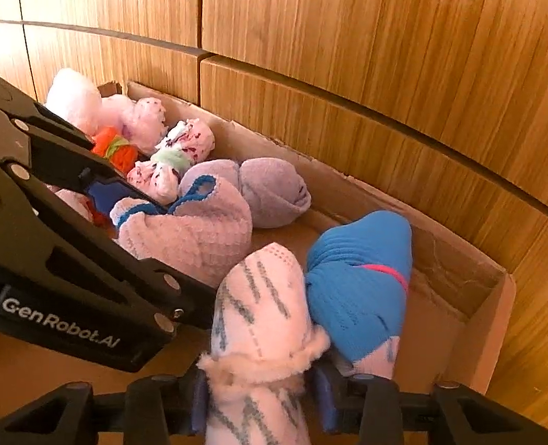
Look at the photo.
distance between the surface at x=463, y=140 and the surface at x=516, y=310 (m)	0.096
distance between the surface at x=545, y=206 and the surface at x=443, y=107 (m)	0.064
distance between the surface at x=542, y=346 and the surface at x=331, y=185 (m)	0.152
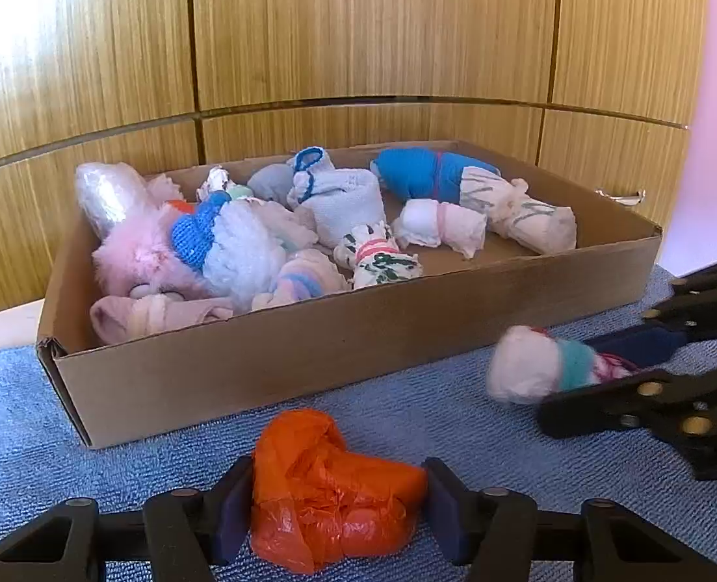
distance between the surface at x=104, y=320 and the surface at x=337, y=278 (m)	0.106
distance between the surface at x=359, y=487 and the surface at x=490, y=102 (m)	0.416
distance between the surface at x=625, y=114 and the surface at x=532, y=210 (m)	0.340
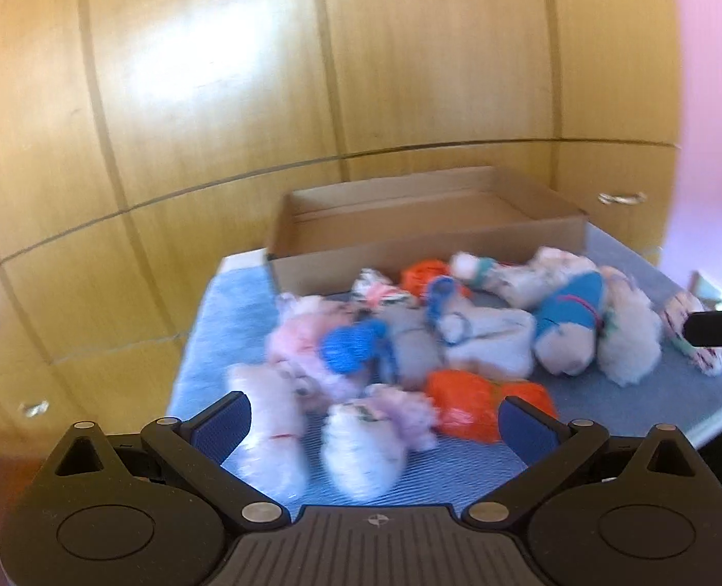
distance between the surface at x=606, y=383 and the surface at x=56, y=376 (m)	0.950
distance between the surface at x=605, y=199 and the surface at x=469, y=388 (m)	0.594
distance between the surface at x=191, y=162 and the surface at x=157, y=251 (m)	0.151
